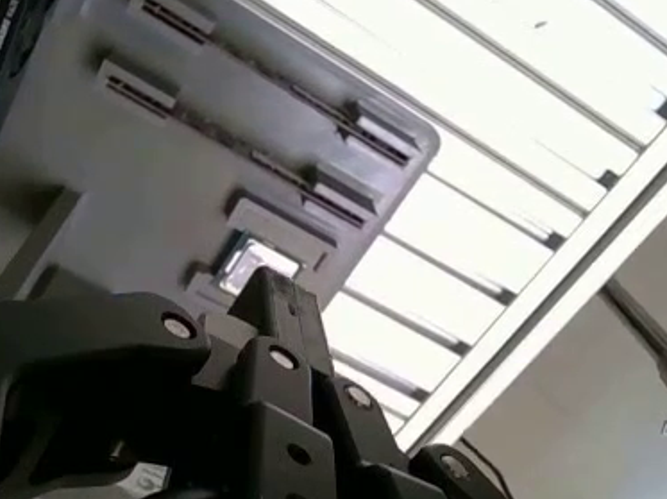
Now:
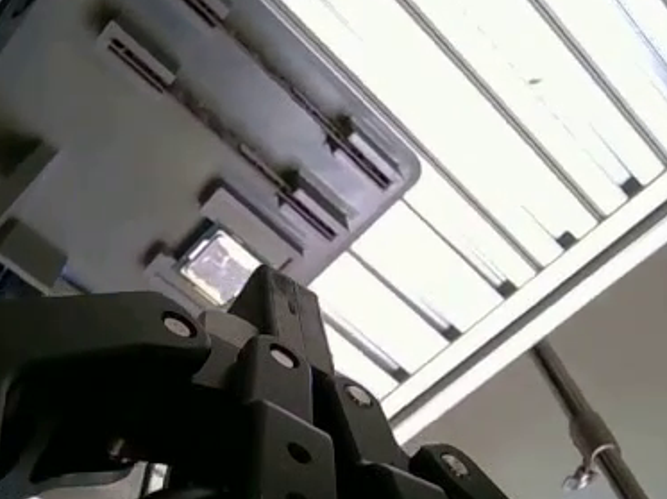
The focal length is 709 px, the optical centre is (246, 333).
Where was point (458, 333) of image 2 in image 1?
[513, 295]
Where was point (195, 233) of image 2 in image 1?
[227, 246]
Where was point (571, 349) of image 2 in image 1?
[657, 286]
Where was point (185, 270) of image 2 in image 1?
[223, 284]
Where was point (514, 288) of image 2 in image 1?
[562, 239]
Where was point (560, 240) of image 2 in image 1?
[601, 180]
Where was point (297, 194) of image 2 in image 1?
[318, 188]
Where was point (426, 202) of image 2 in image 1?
[452, 170]
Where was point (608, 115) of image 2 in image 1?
[627, 42]
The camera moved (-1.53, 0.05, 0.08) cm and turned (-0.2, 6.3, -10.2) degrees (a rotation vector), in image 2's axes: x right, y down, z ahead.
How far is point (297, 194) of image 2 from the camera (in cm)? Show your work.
Same point in image 1: (318, 188)
Lens distortion: small
Without the rotation = (318, 188) rotated by (0.2, -6.3, 10.2) degrees = (265, 195)
Parallax in x = 265 − 297 = -32 px
Pixels from centre = 265 − 246 = 19 px
Depth = (focal length × move right − pixels from centre × move ahead) / parallax = (709 × (-1.53) − 19 × 0.08) / (-32) = (-1084.77 − 1.52) / (-32) = -1086.29 / (-32) = 33.9 cm
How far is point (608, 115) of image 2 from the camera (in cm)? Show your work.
Same point in image 1: (627, 42)
Lens distortion: small
Without the rotation = (627, 42) rotated by (0.2, -6.3, 10.2) degrees = (575, 116)
Parallax in x = 575 − 608 = -33 px
Pixels from centre = 575 − 246 = 329 px
Depth = (focal length × move right − pixels from centre × move ahead) / parallax = (709 × (-1.53) − 329 × 0.08) / (-33) = (-1084.77 − 26.32) / (-33) = -1111.09 / (-33) = 33.7 cm
